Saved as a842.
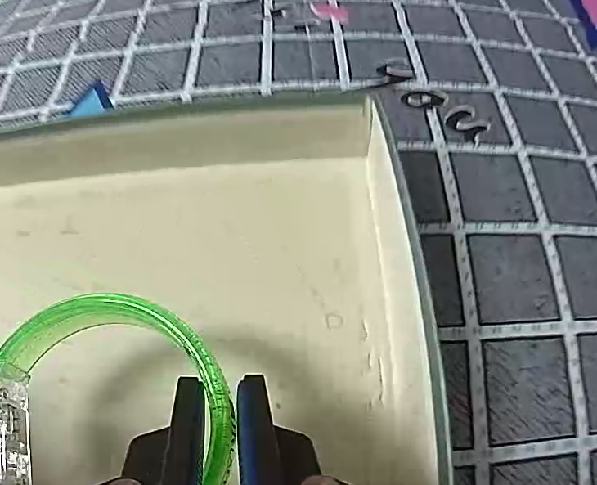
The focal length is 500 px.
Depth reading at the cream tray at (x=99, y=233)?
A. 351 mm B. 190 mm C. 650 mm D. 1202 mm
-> B
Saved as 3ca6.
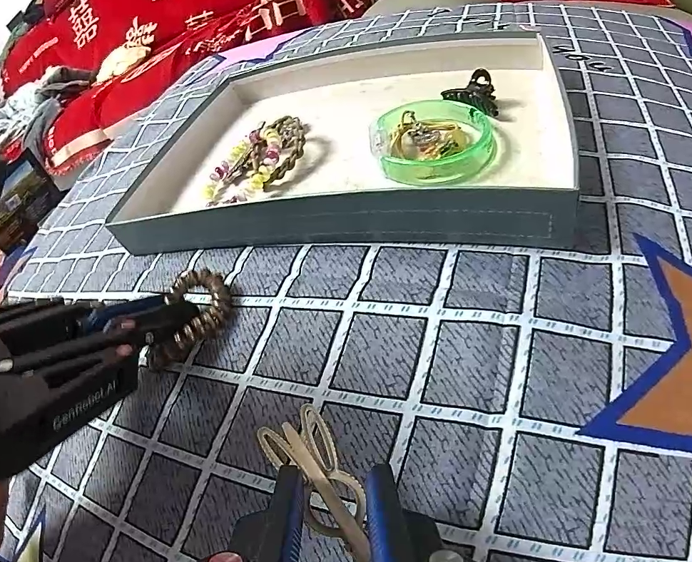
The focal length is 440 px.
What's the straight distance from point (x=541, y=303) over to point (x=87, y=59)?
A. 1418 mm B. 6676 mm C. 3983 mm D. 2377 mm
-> D
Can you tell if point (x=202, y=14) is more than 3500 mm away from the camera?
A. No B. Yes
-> A
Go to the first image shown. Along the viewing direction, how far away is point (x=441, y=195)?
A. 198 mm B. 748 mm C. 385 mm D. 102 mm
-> A
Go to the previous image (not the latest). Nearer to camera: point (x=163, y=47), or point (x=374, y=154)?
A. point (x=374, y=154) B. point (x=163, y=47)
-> A
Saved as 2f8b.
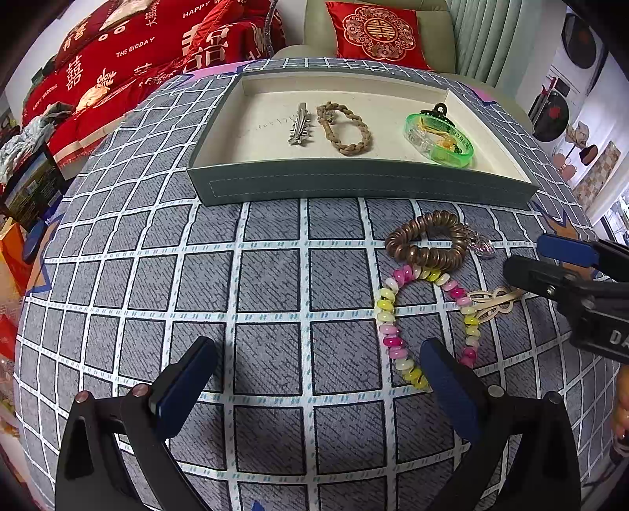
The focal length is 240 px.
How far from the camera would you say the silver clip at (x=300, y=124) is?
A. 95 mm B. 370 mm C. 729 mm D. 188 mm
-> D
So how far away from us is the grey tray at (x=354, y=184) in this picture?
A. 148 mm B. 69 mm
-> A
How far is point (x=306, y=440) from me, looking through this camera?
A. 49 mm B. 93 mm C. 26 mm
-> B
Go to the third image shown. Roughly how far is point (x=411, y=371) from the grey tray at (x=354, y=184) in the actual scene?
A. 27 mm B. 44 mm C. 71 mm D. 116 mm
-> D
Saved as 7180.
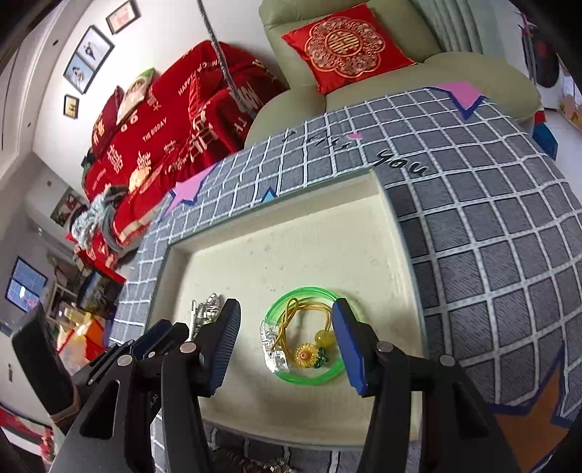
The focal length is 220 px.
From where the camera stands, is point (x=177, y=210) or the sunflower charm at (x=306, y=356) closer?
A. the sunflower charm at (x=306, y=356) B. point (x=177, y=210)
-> A
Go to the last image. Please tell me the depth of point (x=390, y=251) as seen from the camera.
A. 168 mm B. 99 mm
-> A
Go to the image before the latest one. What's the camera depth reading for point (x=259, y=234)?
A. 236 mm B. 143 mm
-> B
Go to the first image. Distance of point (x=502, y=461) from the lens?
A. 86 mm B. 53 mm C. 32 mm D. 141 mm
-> D
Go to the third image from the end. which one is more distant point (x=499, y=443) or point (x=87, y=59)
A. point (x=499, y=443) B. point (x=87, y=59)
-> B
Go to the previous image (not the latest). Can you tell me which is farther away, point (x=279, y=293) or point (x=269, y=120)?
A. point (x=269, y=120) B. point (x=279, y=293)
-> A
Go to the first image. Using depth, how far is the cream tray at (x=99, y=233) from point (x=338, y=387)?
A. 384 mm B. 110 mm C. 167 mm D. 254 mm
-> B
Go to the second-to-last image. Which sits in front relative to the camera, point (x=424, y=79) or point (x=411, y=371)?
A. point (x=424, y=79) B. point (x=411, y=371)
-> B
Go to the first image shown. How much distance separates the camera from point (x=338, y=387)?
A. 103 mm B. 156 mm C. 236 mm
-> B
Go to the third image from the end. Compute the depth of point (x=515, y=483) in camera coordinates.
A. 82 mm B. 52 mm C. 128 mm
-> C
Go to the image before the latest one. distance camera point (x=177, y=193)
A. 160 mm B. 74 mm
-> A
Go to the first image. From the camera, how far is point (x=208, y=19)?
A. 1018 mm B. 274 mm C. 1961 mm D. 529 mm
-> B
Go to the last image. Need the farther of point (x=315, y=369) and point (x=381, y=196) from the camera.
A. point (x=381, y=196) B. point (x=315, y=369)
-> A
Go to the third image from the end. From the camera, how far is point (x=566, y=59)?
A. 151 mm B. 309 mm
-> B
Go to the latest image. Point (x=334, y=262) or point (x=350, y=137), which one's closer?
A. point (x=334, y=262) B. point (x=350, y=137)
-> A
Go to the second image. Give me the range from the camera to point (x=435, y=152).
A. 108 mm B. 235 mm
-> B
